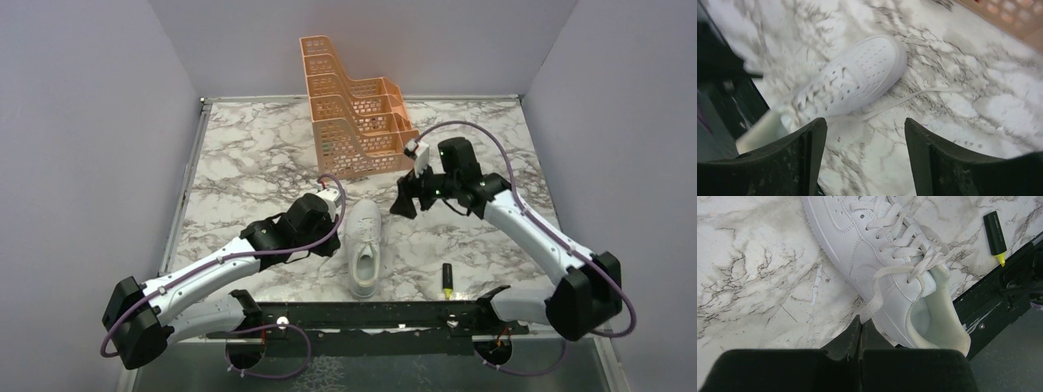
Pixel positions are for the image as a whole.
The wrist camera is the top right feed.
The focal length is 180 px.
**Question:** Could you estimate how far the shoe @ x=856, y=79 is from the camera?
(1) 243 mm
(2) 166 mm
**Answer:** 1

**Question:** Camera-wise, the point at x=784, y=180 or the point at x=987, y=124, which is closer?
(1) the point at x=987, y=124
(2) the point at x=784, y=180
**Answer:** 2

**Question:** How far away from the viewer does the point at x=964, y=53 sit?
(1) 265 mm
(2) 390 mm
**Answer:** 1

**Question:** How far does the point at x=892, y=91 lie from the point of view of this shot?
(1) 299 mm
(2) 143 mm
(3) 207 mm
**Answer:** 1

